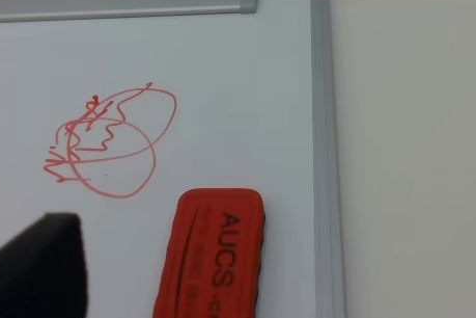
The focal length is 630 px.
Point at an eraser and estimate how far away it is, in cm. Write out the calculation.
Position in the image: (208, 257)
Edges: (166, 253), (259, 263)
Size in pixels = sqrt((259 - 166)**2 + (263 - 253)**2) = 94 px
Physical size ~ 5.8 cm
Distance from the camera = focal length * physical size / size in pixels = 630 * 5.8 / 94 = 38.9 cm
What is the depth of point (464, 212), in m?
0.42
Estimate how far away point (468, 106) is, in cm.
48.6
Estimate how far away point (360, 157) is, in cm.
46.0
